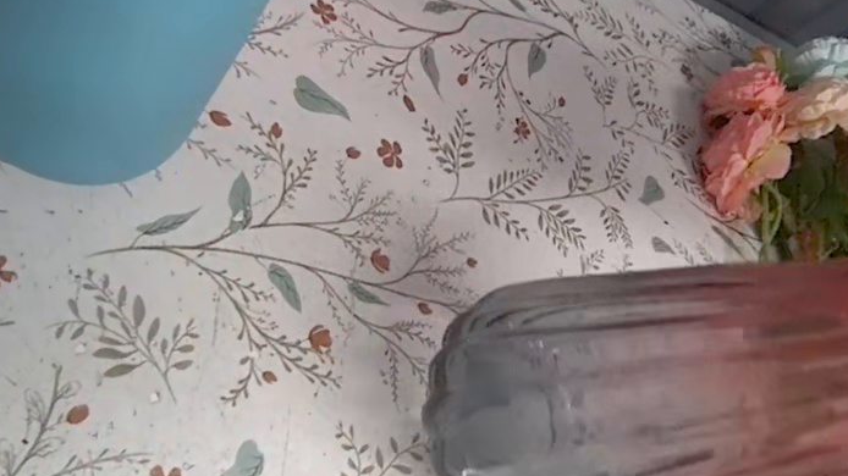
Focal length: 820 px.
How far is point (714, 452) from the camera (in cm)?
24.7
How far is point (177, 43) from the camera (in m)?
0.257
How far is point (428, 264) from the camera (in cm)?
42.0
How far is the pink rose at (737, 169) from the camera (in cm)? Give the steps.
True size ≈ 7.5 cm
Edge pixels: (712, 203), (778, 117)
Size in pixels = √((778 - 712)² + (203 - 117)²) = 108 px
Depth = focal length × true size / size in pixels = 820 × 7.5 / 108 = 56.9 cm
